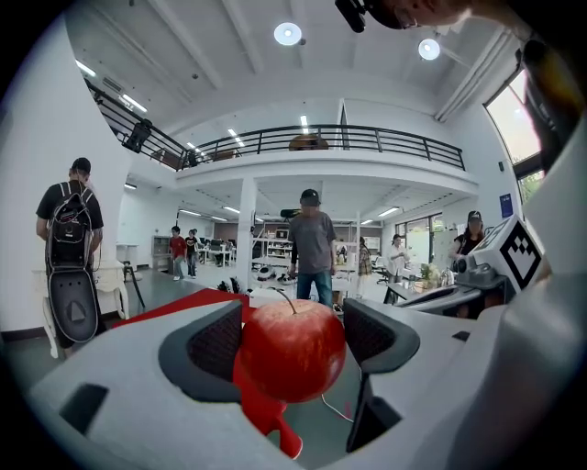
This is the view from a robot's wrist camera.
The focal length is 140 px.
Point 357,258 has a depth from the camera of 224 cm.
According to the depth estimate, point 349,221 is 239 cm from the camera.
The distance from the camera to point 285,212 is 248 cm.
